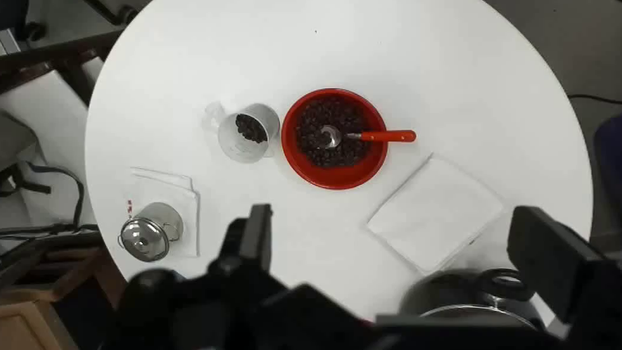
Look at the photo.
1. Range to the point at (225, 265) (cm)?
roughly 11.4 cm
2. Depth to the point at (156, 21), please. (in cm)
roughly 70.2 cm
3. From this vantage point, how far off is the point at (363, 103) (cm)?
roughly 64.5 cm
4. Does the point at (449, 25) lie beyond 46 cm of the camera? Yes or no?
yes
